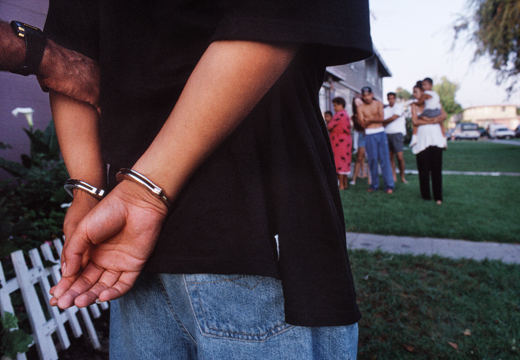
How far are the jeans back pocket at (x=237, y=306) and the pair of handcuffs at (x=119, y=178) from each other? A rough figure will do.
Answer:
~29 centimeters
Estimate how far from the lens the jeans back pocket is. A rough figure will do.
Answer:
It's roughly 70 centimeters from the lens.
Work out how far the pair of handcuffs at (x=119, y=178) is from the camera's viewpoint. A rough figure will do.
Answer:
Approximately 72 centimeters.
